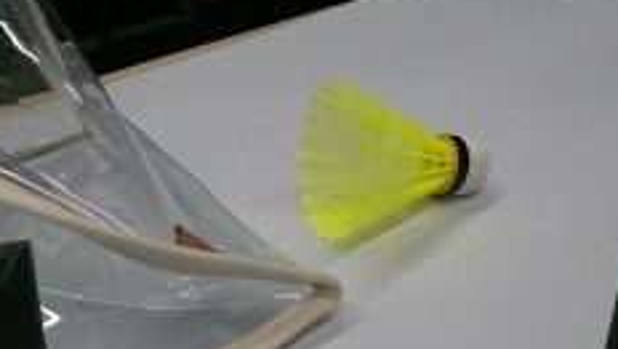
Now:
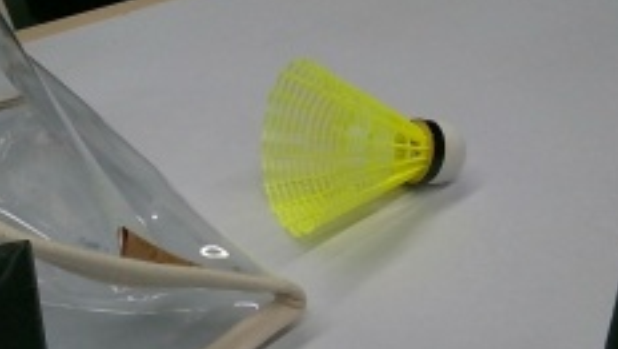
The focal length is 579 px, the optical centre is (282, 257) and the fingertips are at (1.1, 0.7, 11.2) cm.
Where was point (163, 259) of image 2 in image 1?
[213, 251]
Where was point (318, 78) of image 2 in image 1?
[350, 99]
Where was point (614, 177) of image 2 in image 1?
out of view
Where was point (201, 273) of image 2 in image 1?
[246, 262]
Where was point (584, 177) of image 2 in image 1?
[604, 186]
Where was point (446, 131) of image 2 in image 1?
[470, 145]
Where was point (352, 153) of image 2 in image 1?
[383, 166]
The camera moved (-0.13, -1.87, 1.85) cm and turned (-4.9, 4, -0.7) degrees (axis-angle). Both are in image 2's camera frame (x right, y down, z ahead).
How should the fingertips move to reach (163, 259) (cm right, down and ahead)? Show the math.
Same point in image 1: (213, 251)
Lens distortion: small
Corrected for the turn = (213, 251) rotated by (4.9, -4, 0.7) degrees = (172, 200)
Disparity in y = 200 - 259 = -59 px
Pixels from centre = 200 - 257 = -57 px
Depth = (focal length · move down - pixels from centre · move ahead) / disparity = (579 · (-1.87) - (-57) · 1.85) / (-59) = (-1082.73 - (-105.45)) / (-59) = -977.28 / (-59) = 16.6 cm
Right of the camera = (x - centre x) · depth / focal length = (163 - 282) · 16.6 / 579 = -3.4 cm
Down from the camera = (y - centre y) · depth / focal length = (259 - 257) · 16.6 / 579 = 0.1 cm
Offset = (right, down, depth) - fingertips = (-3.4, 0.1, 16.6) - (1.1, 0.7, 11.2) = (-4.5, -0.6, 5.4) cm
Between the fingers? no
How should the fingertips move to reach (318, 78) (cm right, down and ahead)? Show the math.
Same point in image 1: (350, 99)
Lens distortion: small
Corrected for the turn = (350, 99) rotated by (4.9, -4, 0.7) degrees = (313, 46)
Disparity in y = 46 - 78 = -32 px
Pixels from centre = 46 - 257 = -211 px
Depth = (focal length · move down - pixels from centre · move ahead) / disparity = (579 · (-1.87) - (-211) · 1.85) / (-32) = (-1082.73 - (-390.35)) / (-32) = -692.38 / (-32) = 21.6 cm
Right of the camera = (x - centre x) · depth / focal length = (318 - 282) · 21.6 / 579 = 1.3 cm
Down from the camera = (y - centre y) · depth / focal length = (78 - 257) · 21.6 / 579 = -6.7 cm
Offset = (right, down, depth) - fingertips = (1.3, -6.7, 21.6) - (1.1, 0.7, 11.2) = (0.2, -7.4, 10.4) cm
Between the fingers? no
